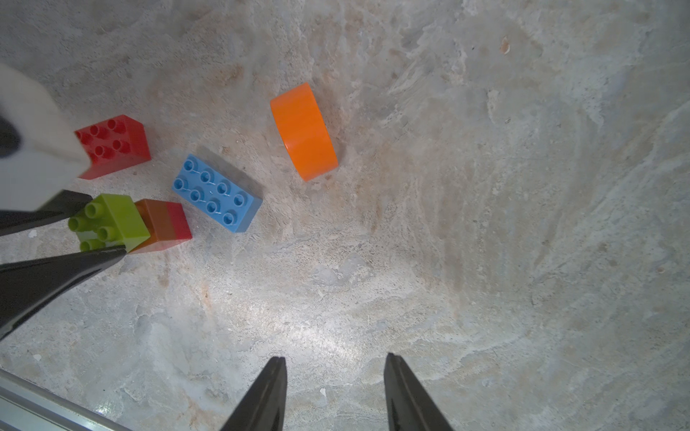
Aligning the claw with the lime green brick seen at (x=109, y=223) in the tool frame takes 15.8 cm to the left and 1.6 cm up.
Aligning the fingers with the blue brick seen at (x=226, y=202), as seen in the wrist camera, takes a vertical move of 1.8 cm up.
The orange half-round lies roughly 14.6 cm from the fingertips.
